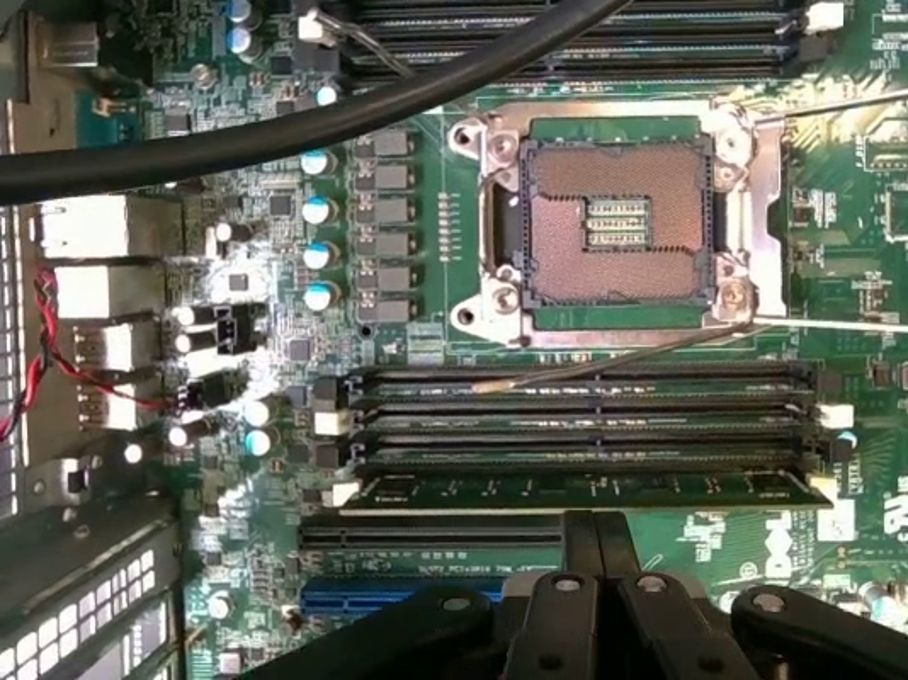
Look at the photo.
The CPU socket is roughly 5.8 cm across.
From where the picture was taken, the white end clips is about 19.4 cm away.
